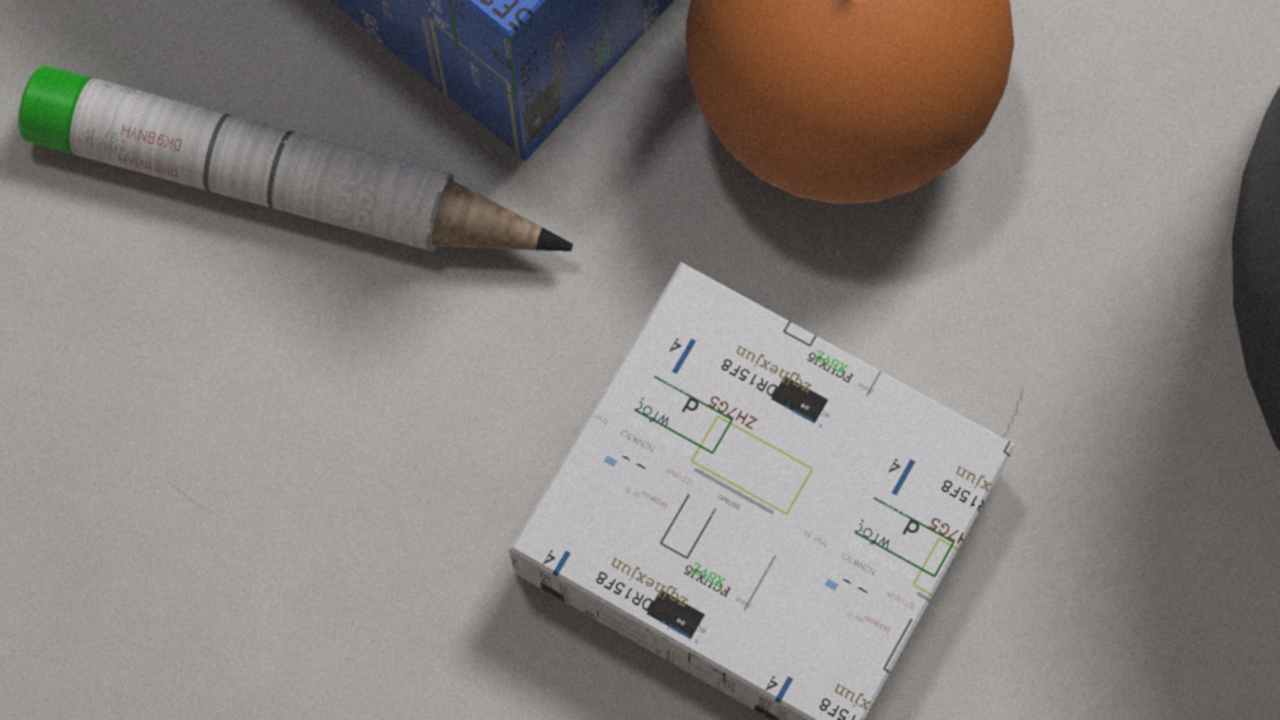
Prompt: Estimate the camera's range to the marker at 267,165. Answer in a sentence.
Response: The z-distance from the camera to the marker at 267,165 is 25 inches.

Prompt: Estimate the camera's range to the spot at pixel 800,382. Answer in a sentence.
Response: The spot at pixel 800,382 is at a depth of 24 inches.

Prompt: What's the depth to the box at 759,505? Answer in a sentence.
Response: Relative to the camera, the box at 759,505 sits at a depth of 24 inches.

